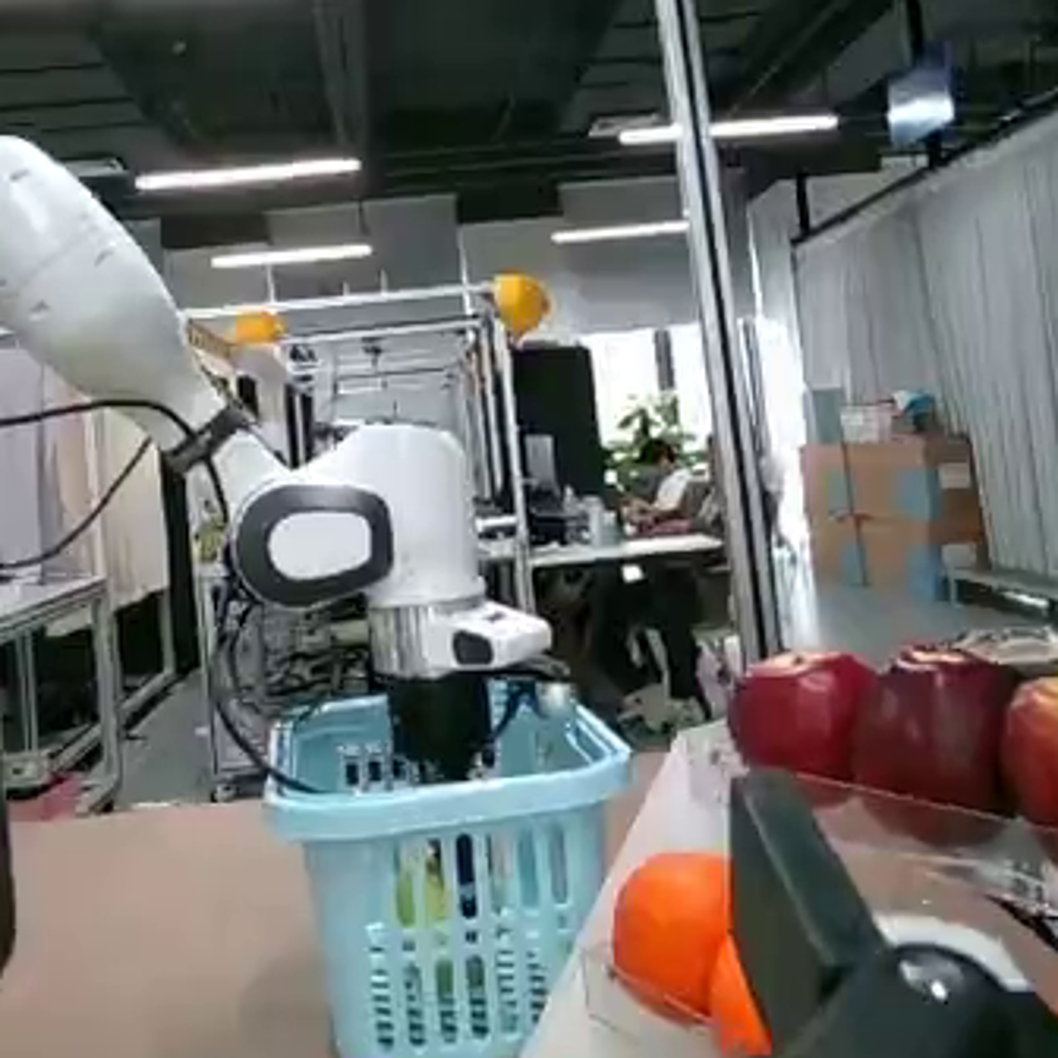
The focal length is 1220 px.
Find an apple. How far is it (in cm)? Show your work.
Location: (930, 719)
Edges: (925, 840), (939, 648)
Apparent size = sqrt((939 - 925)^2 + (840 - 648)^2) = 193 px
Real size ≈ 8.1 cm
Distance = focal length * real size / apparent size = 1220 * 8.1 / 193 = 51.2 cm
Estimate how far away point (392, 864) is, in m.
0.700
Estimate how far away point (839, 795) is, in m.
0.552
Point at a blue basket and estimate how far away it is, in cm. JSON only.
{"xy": [455, 892], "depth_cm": 70.5}
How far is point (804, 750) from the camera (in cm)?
57.7
